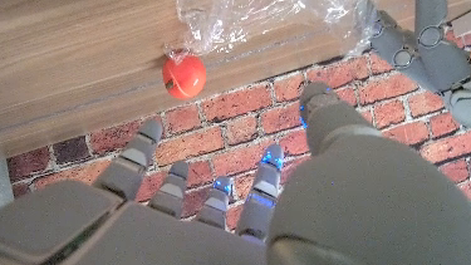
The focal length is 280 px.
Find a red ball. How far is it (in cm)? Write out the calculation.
Pixel: (185, 74)
Edge pixels: (163, 77), (205, 77)
Apparent size = 205 - 163 = 42 px
True size ~ 5.5 cm
Distance from the camera = focal length * true size / apparent size = 280 * 5.5 / 42 = 36.7 cm
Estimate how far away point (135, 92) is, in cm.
48.6
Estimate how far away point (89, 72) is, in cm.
34.7
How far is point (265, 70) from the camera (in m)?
0.66
